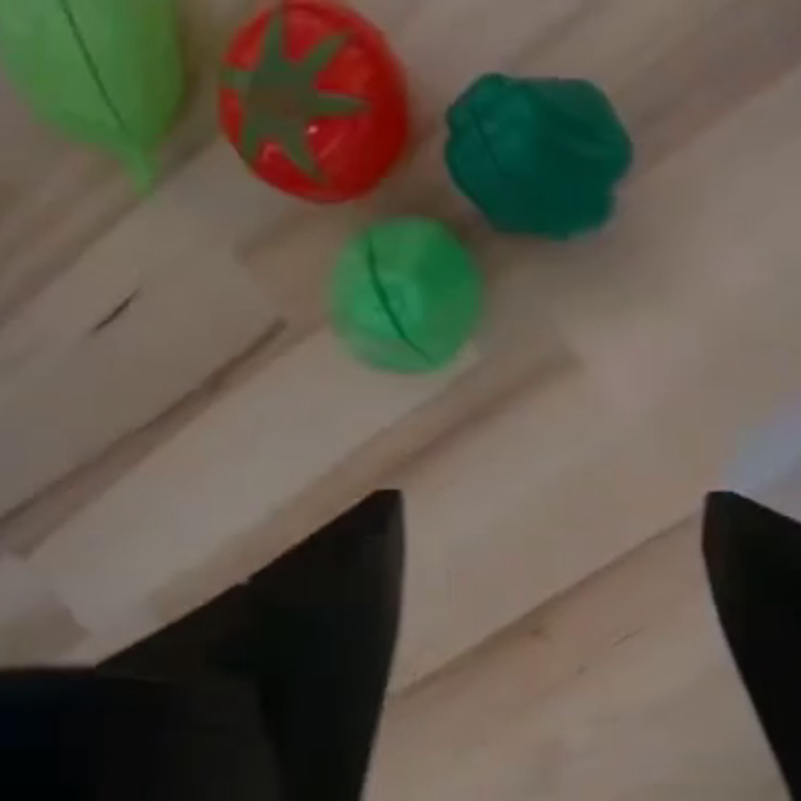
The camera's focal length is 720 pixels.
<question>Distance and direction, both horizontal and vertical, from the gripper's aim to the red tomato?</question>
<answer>Adjust 2.4 inches left and 2.6 inches up.</answer>
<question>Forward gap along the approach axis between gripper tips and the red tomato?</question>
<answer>The red tomato: 4.3 inches.</answer>
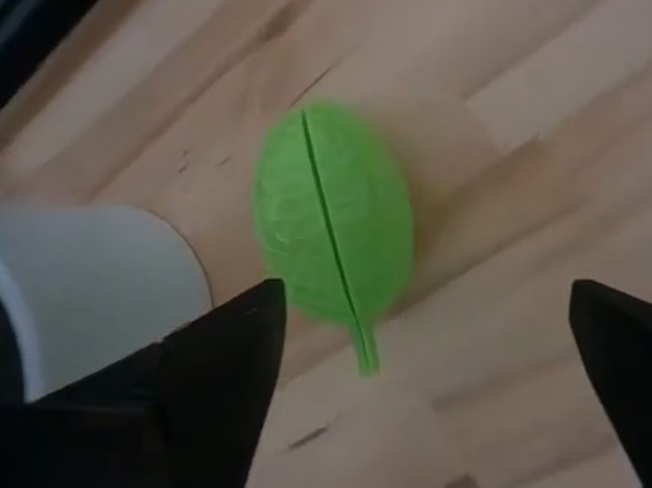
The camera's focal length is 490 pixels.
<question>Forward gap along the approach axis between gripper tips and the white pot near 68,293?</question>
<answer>The white pot near 68,293: 1.2 inches.</answer>
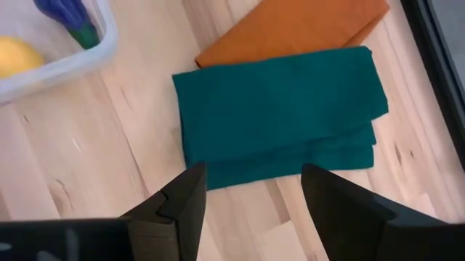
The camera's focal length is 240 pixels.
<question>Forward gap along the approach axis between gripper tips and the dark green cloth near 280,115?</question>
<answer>The dark green cloth near 280,115: 6.3 inches.</answer>
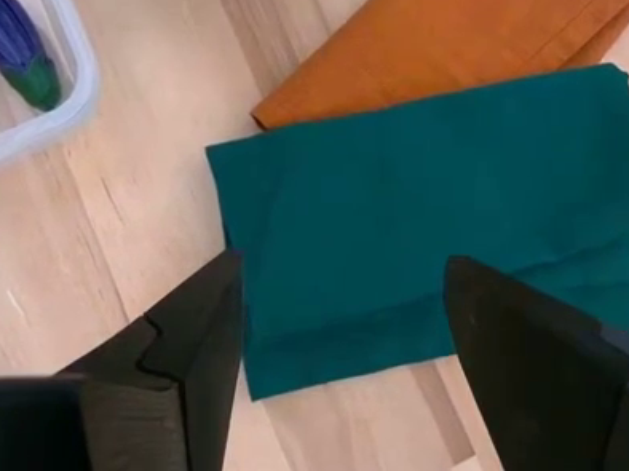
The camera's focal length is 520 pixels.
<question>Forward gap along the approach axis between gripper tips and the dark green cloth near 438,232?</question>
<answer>The dark green cloth near 438,232: 5.9 inches.</answer>
